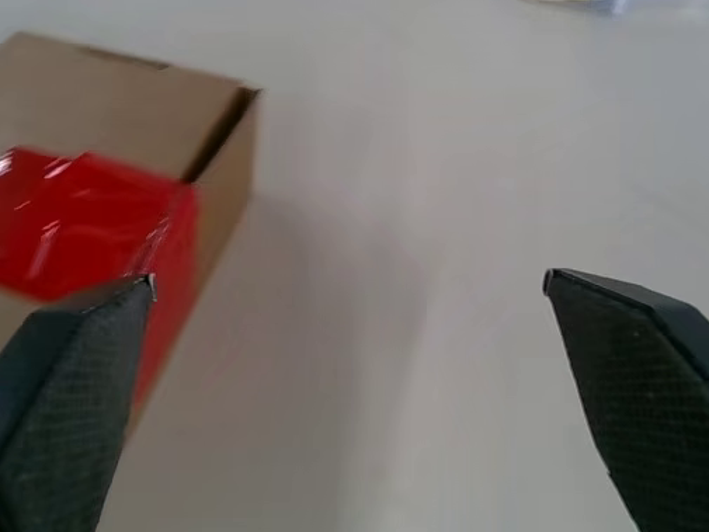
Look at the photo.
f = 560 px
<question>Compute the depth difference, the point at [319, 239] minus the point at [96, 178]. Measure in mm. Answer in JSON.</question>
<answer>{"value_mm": 78}</answer>
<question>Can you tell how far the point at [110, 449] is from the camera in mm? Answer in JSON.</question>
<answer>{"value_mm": 77}</answer>
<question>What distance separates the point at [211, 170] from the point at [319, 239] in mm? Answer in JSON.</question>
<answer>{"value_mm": 68}</answer>
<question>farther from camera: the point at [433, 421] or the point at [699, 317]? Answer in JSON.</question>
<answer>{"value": "point at [433, 421]"}</answer>
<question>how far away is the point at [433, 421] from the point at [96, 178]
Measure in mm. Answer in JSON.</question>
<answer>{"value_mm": 129}</answer>
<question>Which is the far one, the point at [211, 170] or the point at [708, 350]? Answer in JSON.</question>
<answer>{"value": "point at [211, 170]"}</answer>
